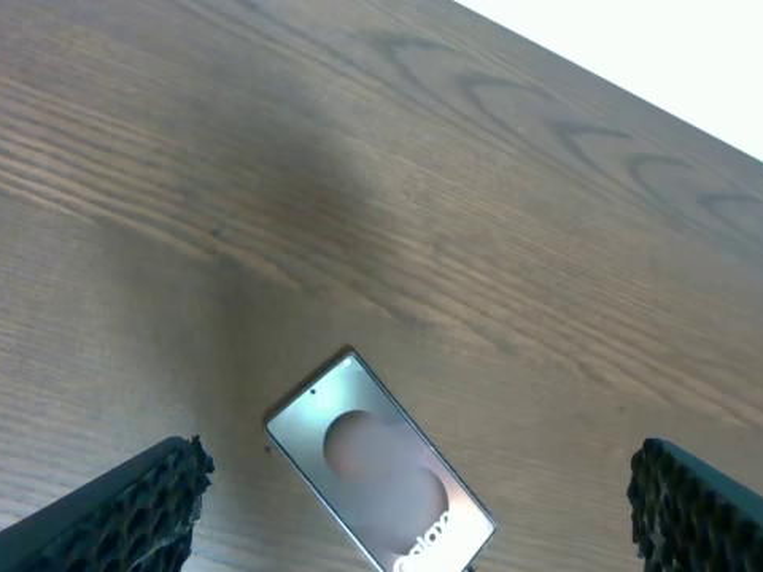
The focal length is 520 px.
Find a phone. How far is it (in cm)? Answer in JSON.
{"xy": [379, 475], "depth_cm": 34.7}
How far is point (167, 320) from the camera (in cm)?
33.0
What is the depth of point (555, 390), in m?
0.426
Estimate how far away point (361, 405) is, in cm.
35.3
